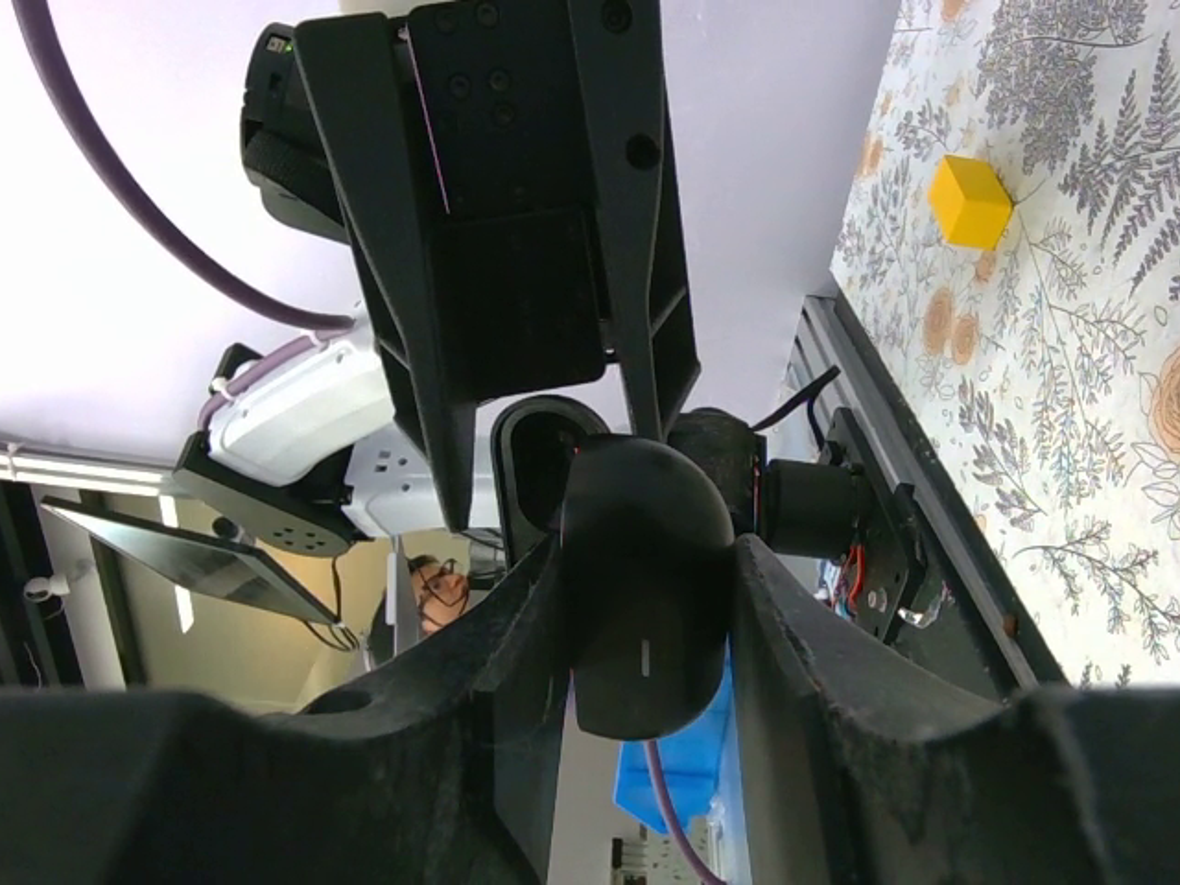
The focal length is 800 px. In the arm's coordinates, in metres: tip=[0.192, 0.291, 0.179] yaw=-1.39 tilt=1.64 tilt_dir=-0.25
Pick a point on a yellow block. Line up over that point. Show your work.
Yellow block: pixel (970, 201)
Where the gripper would land: right of the image
Gap right in the image ≈ 0.049 m (measured in the arm's xy plane; from this camera angle, the point appears left of the landing spot)
Gap up in the image ≈ 0.273 m
Image right, in the arm's axes = (cos(yaw), sin(yaw)) = (cos(-1.39), sin(-1.39)) = (0.180, -0.984)
Image up, in the arm's axes = (-sin(yaw), cos(yaw)) = (0.984, 0.180)
Move = gap right * image right + gap up * image up = 0.049 * (0.180, -0.984) + 0.273 * (0.984, 0.180) = (0.277, 0.001) m
New position = tip + move = (0.192, 0.291) + (0.277, 0.001) = (0.469, 0.292) m
Distance to move = sqrt(0.277^2 + 0.001^2) = 0.277 m
Lined up already (within 0.02 m)? 0.277 >= 0.02, so no
